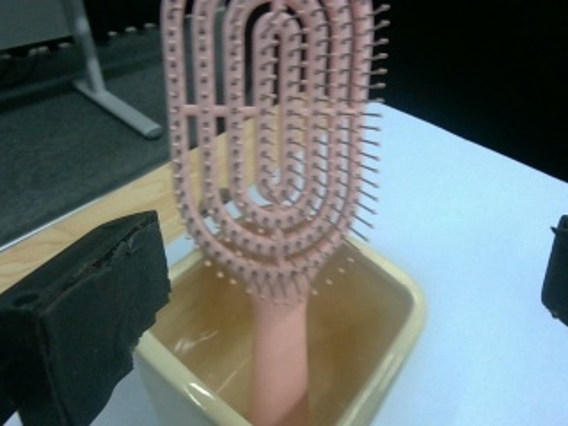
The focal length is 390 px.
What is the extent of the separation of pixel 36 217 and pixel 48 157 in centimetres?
29.3

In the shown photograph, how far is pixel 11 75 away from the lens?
175.6cm

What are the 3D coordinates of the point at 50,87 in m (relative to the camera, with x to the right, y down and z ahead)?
(-0.978, -0.528, 1.706)

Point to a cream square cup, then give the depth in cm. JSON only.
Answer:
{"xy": [403, 300], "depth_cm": 14.2}

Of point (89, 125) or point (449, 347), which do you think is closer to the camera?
point (449, 347)

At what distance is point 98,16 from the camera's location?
6.446 feet

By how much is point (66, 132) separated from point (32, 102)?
276mm

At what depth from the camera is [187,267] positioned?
14.5cm

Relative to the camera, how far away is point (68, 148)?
1429mm

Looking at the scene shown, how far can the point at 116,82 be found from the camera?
1.789m

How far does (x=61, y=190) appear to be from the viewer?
1.277 m

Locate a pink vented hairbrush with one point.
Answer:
(274, 134)

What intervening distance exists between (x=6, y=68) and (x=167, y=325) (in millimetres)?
2126

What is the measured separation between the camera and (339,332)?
0.194 m

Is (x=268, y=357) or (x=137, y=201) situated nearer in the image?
(x=268, y=357)

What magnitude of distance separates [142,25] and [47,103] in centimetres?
83.9

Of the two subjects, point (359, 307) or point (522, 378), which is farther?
point (522, 378)

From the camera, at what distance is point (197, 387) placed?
111mm

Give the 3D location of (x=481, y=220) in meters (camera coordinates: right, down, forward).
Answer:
(0.180, 0.007, 0.336)
